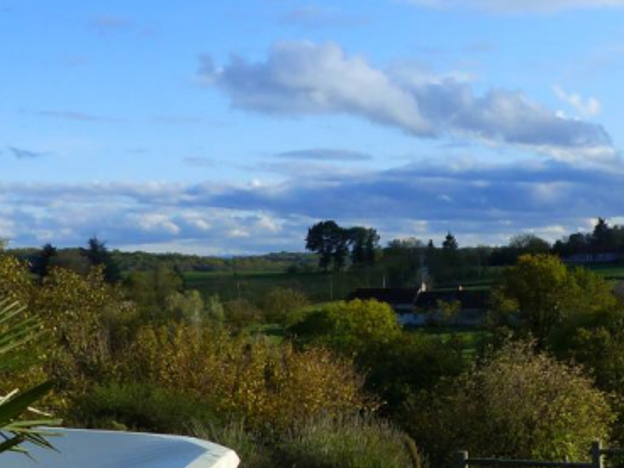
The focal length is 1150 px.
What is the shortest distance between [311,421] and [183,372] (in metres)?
5.77

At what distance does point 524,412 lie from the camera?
17881 millimetres

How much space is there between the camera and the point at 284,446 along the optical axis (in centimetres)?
1152

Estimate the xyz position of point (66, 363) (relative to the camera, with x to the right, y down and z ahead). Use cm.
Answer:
(-408, 222, 2043)

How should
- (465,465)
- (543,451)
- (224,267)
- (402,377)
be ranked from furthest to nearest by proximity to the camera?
1. (224,267)
2. (402,377)
3. (543,451)
4. (465,465)

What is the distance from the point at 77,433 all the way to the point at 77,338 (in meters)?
10.2

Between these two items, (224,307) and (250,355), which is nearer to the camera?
(250,355)

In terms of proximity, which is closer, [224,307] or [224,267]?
[224,307]

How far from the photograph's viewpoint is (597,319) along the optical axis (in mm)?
41349

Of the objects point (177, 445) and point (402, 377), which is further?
point (402, 377)

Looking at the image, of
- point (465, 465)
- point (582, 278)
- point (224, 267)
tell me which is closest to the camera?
point (465, 465)

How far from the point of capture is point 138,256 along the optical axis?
65.6 m

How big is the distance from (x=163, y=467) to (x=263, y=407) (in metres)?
7.73

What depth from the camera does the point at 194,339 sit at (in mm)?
20168

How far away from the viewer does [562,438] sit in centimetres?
1773

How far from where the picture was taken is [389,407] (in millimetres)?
36586

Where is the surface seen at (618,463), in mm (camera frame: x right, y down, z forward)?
(7254, 5489, 26571)

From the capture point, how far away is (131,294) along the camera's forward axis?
128ft

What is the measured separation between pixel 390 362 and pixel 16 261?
1836 centimetres

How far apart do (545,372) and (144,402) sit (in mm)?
7457

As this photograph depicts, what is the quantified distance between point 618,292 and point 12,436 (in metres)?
47.8

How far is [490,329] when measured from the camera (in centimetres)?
4330

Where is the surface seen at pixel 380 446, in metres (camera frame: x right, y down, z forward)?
(0.66, 2.04, 11.01)
